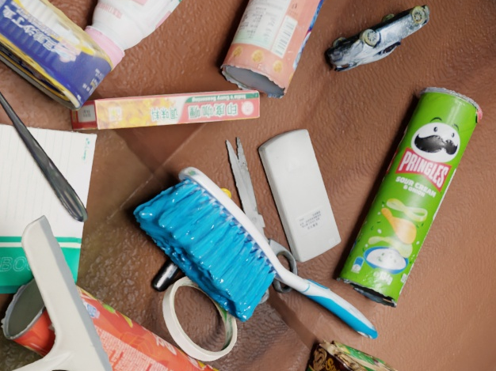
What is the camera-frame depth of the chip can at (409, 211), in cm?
79.6
